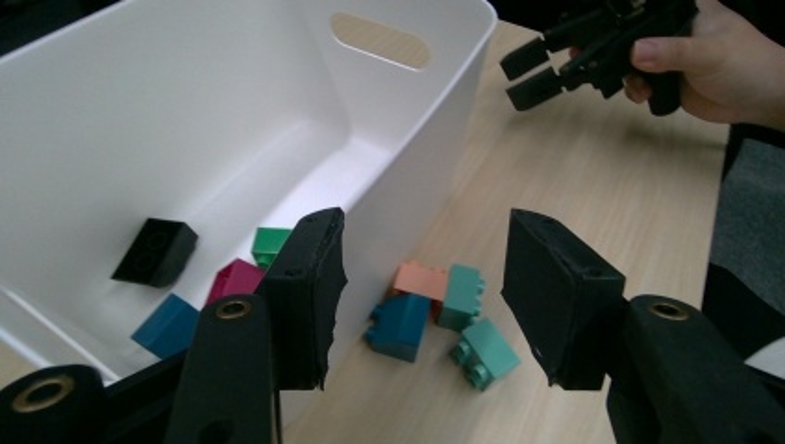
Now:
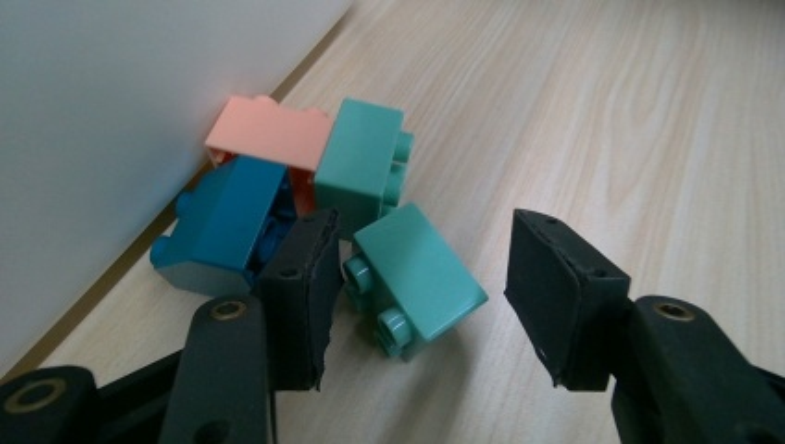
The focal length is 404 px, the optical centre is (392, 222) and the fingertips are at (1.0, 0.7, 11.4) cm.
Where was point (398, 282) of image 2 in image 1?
[482, 352]
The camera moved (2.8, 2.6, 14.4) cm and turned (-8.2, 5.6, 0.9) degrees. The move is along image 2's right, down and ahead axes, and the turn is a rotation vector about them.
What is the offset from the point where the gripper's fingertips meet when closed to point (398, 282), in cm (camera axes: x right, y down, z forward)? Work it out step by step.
Match in image 1: (482, 352)
Lens distortion: small
Corrected for the turn = (482, 352) rotated by (8.2, -5.6, -0.9) degrees = (440, 288)
Shift in x = 440 - 398 = 42 px
Pixels from centre = 440 - 392 = 48 px
Depth = (focal length * move right - pixels from centre * move ahead) / shift = (404 * 2.8 - 48 * 14.4) / 42 = (1131.2 - 691.2) / 42 = 440 / 42 = 10.5 cm
Right of the camera = (x - centre x) * depth / focal length = (398 - 392) * 10.5 / 404 = 0.2 cm
Down from the camera = (y - centre y) * depth / focal length = (282 - 222) * 10.5 / 404 = 1.6 cm
From the fingertips = (right, down, depth) - fingertips = (0.2, 1.6, 10.5) - (1.0, 0.7, 11.4) = (-0.8, 0.9, -0.9) cm
If I closed now, would that point be between the fingertips? yes
